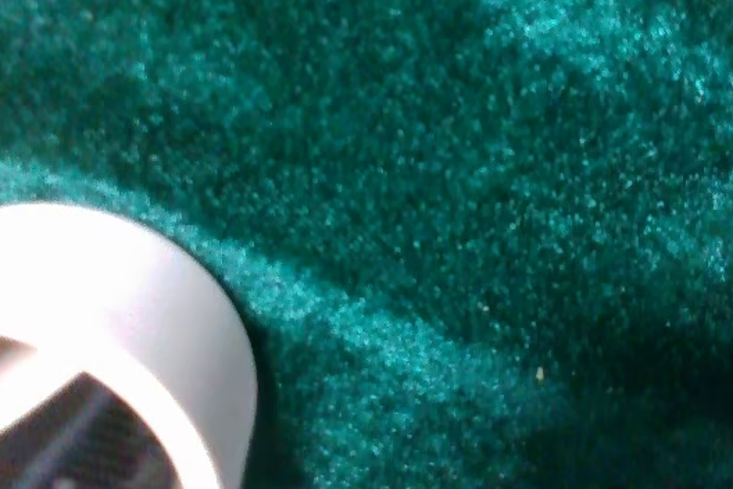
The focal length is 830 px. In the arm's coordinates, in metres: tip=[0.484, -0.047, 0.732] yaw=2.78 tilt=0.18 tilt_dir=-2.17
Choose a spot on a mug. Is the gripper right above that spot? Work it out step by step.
Mug: pixel (133, 299)
Going straight down, the gripper lands at: (462, 368)
Gap right in the picture ≈ -0.040 m
Gap up in the picture ≈ 0.022 m
Picture right, in the arm's axes = (cos(yaw), sin(yaw)) = (cos(2.78), sin(2.78)) = (-0.935, 0.354)
Picture up, in the arm's axes = (-sin(yaw), cos(yaw)) = (-0.354, -0.935)
Move = gap right × picture right + gap up × picture up = -0.040 × (-0.935, 0.354) + 0.022 × (-0.354, -0.935) = (0.030, -0.035) m
Goal = tip + move = (0.484, -0.047) + (0.030, -0.035) = (0.514, -0.082) m
Distance to move = √(0.030² + (-0.035)²) = 0.046 m
Lined up (within 0.02 m)? 0.046 ≥ 0.02, so no
